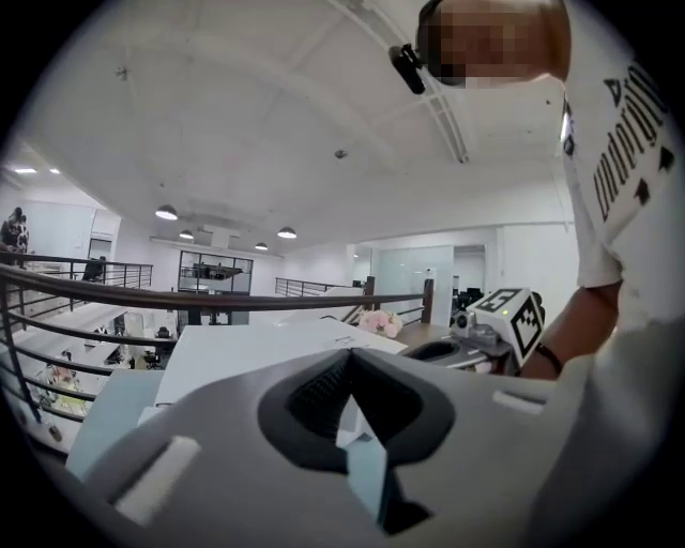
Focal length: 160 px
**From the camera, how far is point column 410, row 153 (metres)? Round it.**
2.5 metres

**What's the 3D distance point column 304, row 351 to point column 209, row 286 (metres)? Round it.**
7.6 metres

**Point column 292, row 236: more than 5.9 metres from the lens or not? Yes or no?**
no

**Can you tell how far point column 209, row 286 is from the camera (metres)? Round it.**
5.5 metres

